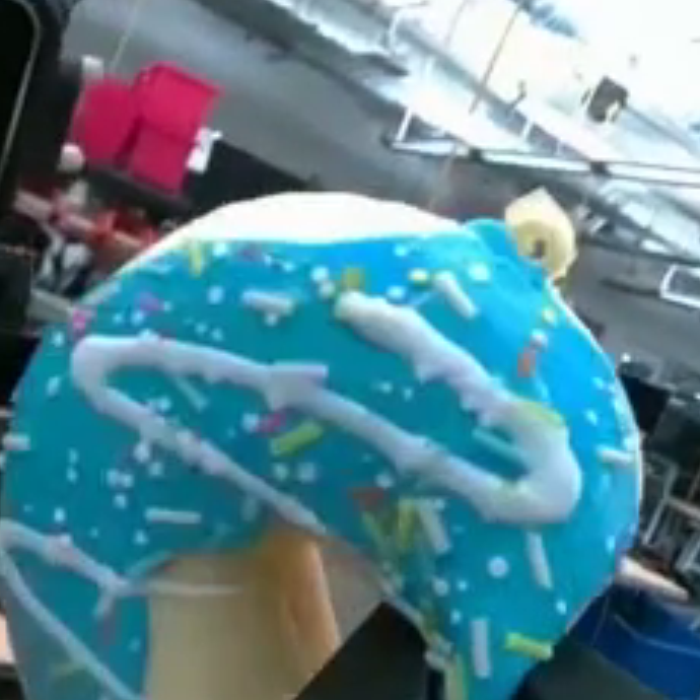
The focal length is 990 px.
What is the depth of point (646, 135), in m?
4.872
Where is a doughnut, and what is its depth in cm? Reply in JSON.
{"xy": [330, 375], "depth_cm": 9.1}
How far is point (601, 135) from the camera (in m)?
4.899
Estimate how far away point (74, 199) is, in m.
1.997
